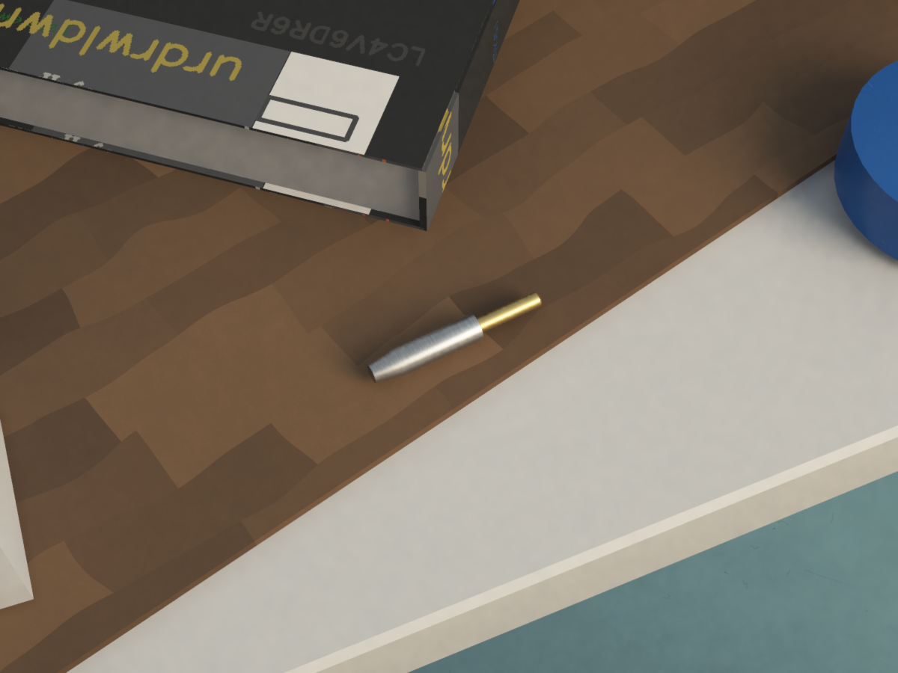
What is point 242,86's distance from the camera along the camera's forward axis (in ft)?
1.177

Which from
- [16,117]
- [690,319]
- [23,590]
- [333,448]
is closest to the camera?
[23,590]

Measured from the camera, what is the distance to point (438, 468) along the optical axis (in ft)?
1.080

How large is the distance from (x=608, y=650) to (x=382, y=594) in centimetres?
67.8

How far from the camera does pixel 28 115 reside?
0.380 m

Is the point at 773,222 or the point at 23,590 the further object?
the point at 773,222

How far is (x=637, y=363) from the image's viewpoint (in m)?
0.346

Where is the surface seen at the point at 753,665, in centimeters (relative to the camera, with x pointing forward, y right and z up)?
(95.4, 20.9, -22.6)

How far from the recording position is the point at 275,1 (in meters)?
0.376

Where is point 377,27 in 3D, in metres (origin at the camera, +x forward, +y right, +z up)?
(0.371, -0.019, 0.083)

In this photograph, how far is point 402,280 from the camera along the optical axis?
1.168 ft

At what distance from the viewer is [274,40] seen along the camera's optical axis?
1.207 feet

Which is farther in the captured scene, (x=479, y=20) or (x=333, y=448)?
(x=479, y=20)

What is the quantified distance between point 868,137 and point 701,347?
0.232 ft

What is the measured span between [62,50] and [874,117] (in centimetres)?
21.3

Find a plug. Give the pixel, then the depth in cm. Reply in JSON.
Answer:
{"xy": [446, 340], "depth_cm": 33.8}

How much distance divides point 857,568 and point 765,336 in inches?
27.47

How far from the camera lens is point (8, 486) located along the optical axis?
0.317 m
